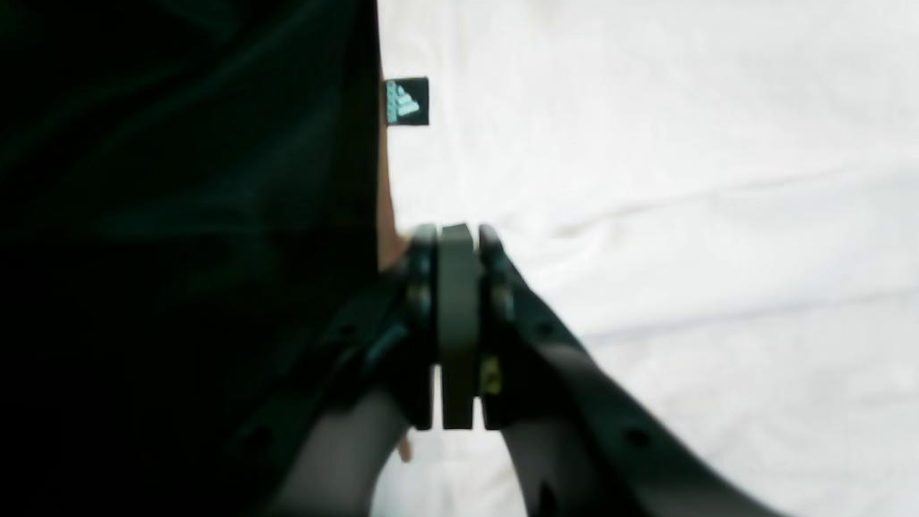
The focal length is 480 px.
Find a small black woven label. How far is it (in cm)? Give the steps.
Position in the image: (409, 103)
Edges: (407, 78), (407, 125)
Span in the image = 125 - 78 = 47 px
Physical span ≈ 1.9 cm
Distance = focal length × physical span / span in the image = 480 × 1.9 / 47 = 19.4 cm
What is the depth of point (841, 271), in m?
0.194
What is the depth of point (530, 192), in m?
0.195
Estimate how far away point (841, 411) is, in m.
0.193
